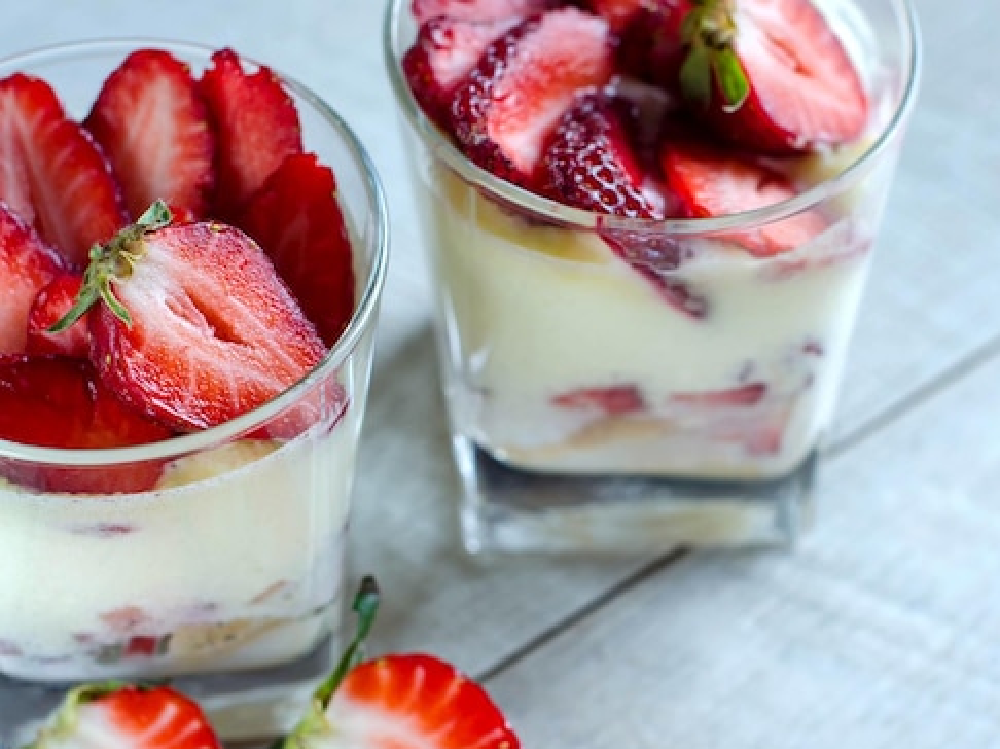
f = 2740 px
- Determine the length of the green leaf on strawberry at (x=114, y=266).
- It comes to about 19 mm.
